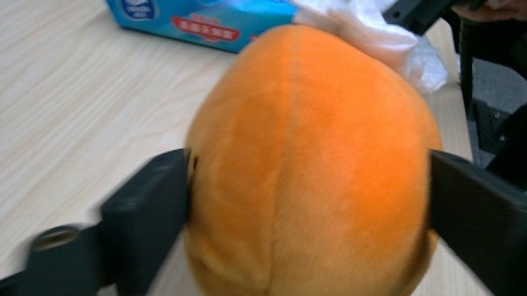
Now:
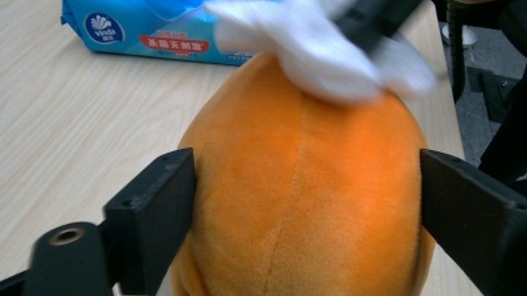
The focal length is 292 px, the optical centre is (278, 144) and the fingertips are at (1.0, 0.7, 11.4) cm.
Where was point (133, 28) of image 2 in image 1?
[167, 8]
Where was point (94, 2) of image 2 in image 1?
out of view
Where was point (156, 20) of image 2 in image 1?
[192, 3]
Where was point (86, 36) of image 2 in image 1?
[118, 10]
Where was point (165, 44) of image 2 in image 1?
[196, 28]
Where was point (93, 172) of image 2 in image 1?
[115, 142]
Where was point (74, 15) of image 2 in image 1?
out of view
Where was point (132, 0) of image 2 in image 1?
out of view
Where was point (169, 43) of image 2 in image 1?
[201, 27]
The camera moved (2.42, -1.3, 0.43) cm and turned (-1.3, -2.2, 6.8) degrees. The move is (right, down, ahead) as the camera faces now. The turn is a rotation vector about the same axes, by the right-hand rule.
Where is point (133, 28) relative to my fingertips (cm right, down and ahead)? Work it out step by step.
Same point in image 1: (167, 8)
Lens distortion: small
With the camera's turn undone = (167, 8) rotated by (1.3, 2.2, -6.8) degrees = (163, 15)
Shift in x = 163 - 133 = 30 px
Pixels from centre = 163 - 278 = -115 px
Depth = (focal length × move right - pixels from centre × move ahead) / shift = (292 × 2.42 - (-115) × 0.43) / 30 = (706.64 - (-49.45)) / 30 = 756.09 / 30 = 25.2 cm
Right of the camera ≈ -12.7 cm
Down from the camera ≈ -10.1 cm
From the fingertips = (right, down, depth) - fingertips = (-12.7, -10.1, 25.2) - (1.0, 0.7, 11.4) = (-13.7, -10.8, 13.8) cm
Between the fingers? no
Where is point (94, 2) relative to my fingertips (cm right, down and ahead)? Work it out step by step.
Same point in image 1: out of view, so can't triangulate
Depth ≈ 23.6 cm
Right of the camera ≈ -15.1 cm
Down from the camera ≈ -11.7 cm
From the fingertips = (right, down, depth) - fingertips = (-15.1, -11.7, 23.6) - (1.0, 0.7, 11.4) = (-16.1, -12.4, 12.2) cm
Between the fingers? no
